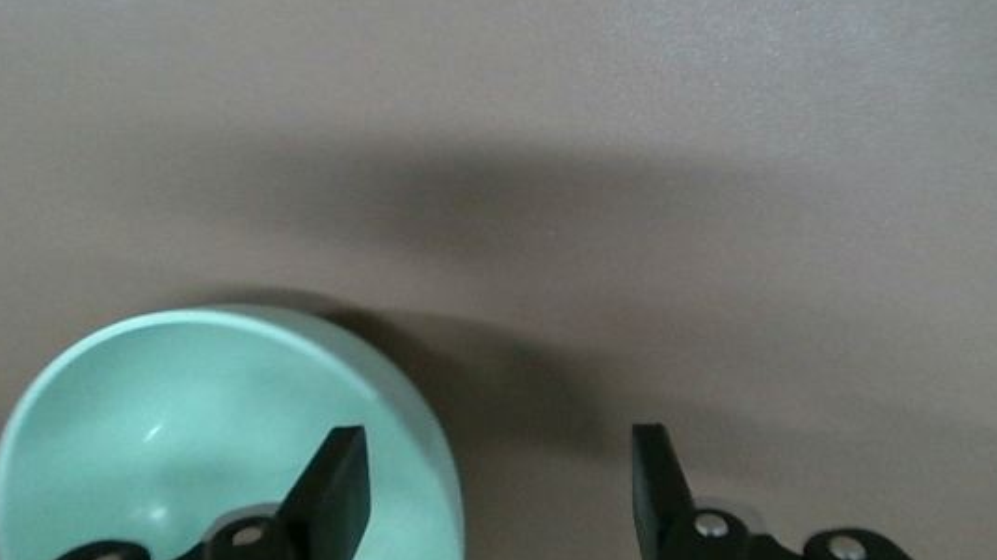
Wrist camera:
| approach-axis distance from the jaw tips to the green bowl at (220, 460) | 7.2 cm |
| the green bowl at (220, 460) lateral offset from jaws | Left 9.8 cm |
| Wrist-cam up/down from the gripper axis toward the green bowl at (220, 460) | Down |
